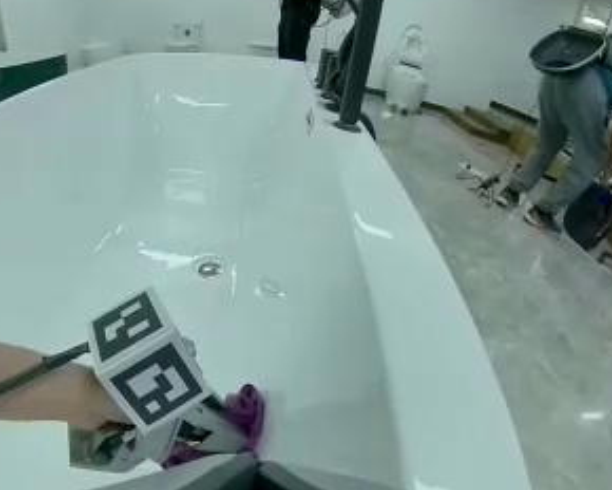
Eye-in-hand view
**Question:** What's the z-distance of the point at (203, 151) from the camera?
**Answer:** Approximately 1176 millimetres.

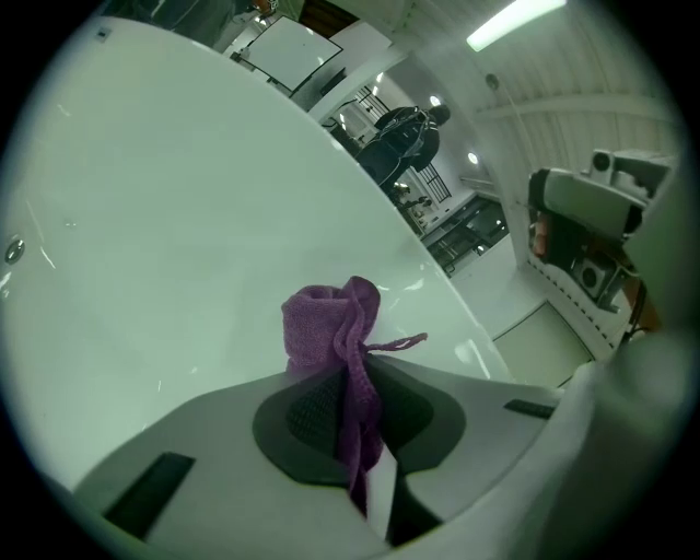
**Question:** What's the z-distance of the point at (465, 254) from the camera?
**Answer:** Approximately 5677 millimetres.

